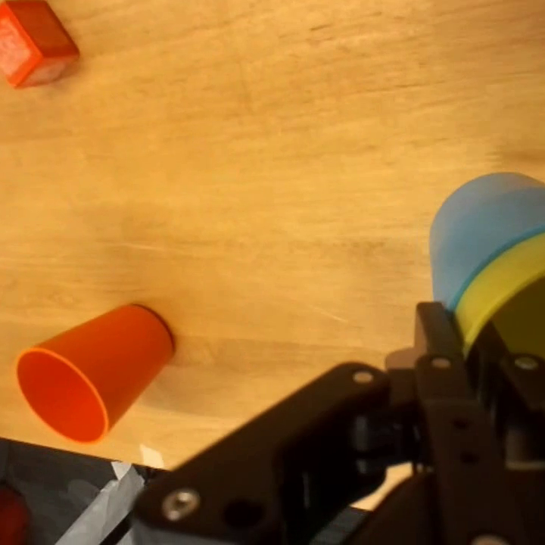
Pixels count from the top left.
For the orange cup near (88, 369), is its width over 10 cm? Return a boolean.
False
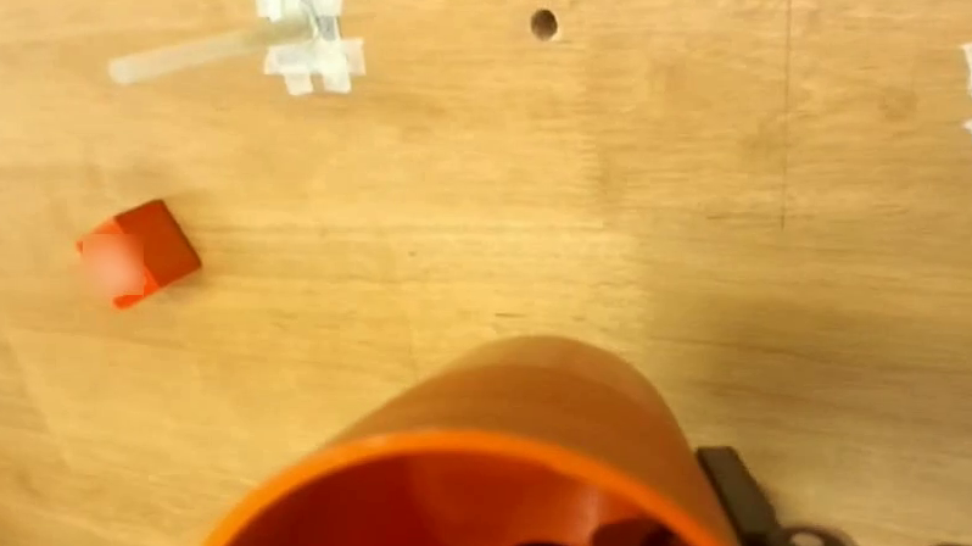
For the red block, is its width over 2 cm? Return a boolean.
True
